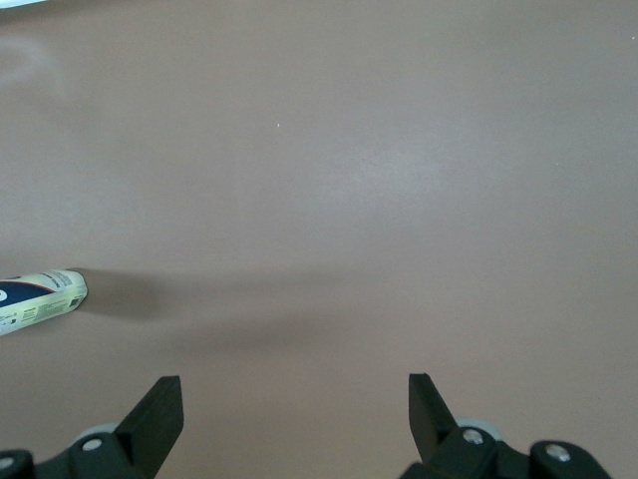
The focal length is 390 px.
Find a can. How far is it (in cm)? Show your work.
Location: (32, 298)
Opposite edges: (31, 274), (46, 319)
Size in the image = sqrt((46 - 31)**2 + (319 - 274)**2) = 47 px
True size ~ 6.9 cm
Distance = focal length * true size / size in the image = 390 * 6.9 / 47 = 57.3 cm
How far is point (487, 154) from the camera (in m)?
0.619
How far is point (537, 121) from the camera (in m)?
0.612
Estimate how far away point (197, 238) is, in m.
0.644
